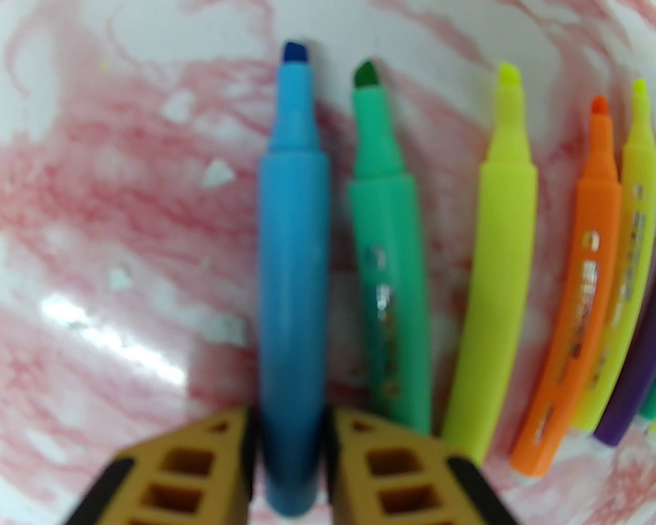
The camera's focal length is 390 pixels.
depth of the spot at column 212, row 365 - 3.7 inches.
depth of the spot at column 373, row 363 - 3.5 inches.
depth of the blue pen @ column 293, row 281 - 3.0 inches.
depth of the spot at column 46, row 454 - 3.7 inches.
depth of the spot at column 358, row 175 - 3.2 inches.
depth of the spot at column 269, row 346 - 3.2 inches.
